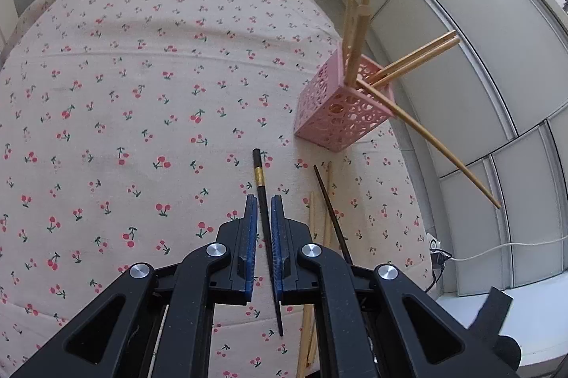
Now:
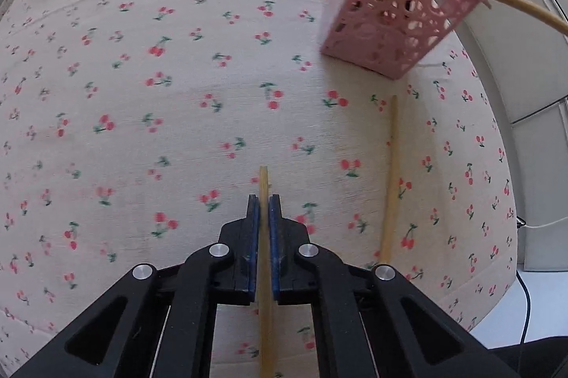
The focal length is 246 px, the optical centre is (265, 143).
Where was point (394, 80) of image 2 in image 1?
[336, 152]
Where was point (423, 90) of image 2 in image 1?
[354, 159]
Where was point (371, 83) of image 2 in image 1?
[322, 154]
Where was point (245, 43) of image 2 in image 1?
[251, 123]
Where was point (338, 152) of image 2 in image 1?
[302, 193]
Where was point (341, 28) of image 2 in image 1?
[310, 124]
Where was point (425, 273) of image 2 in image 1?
hidden
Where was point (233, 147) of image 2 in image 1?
[245, 186]
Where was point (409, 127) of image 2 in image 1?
[343, 181]
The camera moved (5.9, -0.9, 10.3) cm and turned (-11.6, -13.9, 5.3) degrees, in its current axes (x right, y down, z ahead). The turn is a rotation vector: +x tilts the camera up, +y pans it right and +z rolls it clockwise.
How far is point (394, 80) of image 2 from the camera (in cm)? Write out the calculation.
Same point in image 1: (336, 152)
Lens distortion: too large to triangulate
Depth by eye ≈ 16.5 cm
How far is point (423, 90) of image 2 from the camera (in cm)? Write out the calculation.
Same point in image 1: (354, 159)
Lens distortion: too large to triangulate
Depth by eye ≈ 16.7 cm
